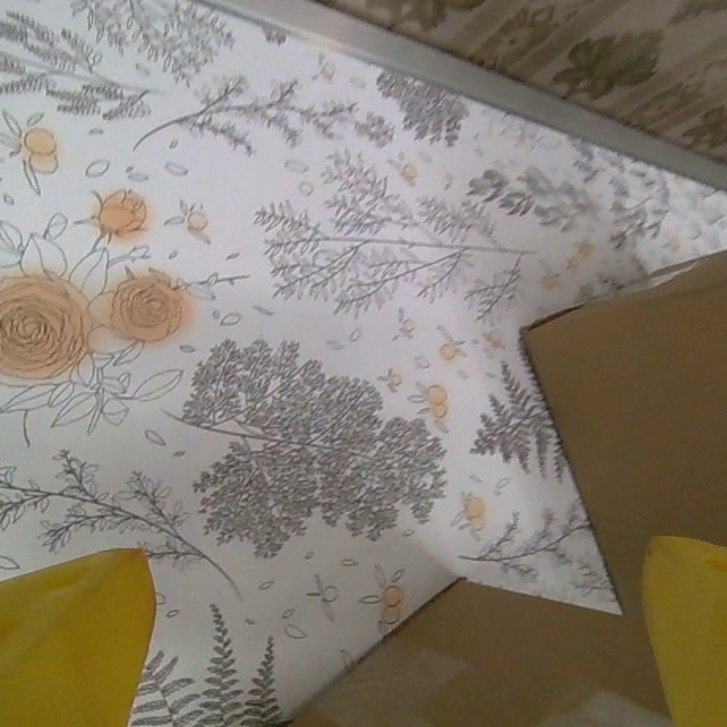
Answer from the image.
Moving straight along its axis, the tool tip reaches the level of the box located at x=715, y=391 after 16 centimeters.
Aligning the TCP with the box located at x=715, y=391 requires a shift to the right.
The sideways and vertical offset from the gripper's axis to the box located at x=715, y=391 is 14 centimeters to the right and 6 centimeters down.
